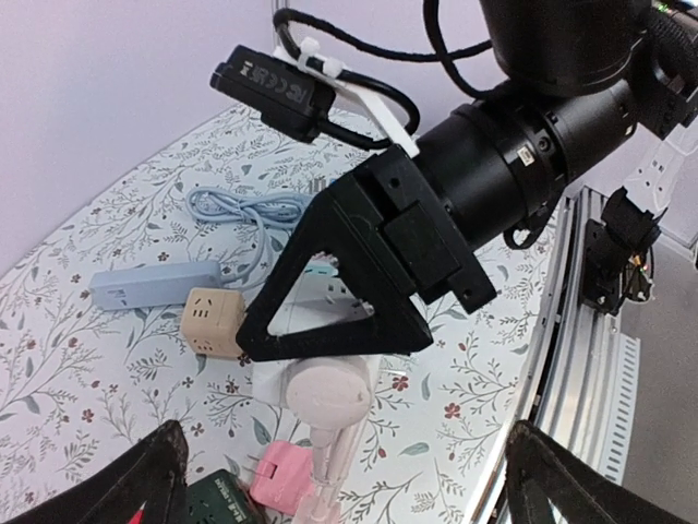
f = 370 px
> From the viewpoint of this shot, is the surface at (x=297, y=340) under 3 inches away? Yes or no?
No
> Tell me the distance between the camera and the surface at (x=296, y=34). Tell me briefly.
29.9 inches or so.
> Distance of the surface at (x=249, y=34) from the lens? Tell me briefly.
Looks like 27.5 inches.
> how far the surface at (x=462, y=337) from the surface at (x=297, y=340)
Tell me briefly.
Roughly 12.4 inches.
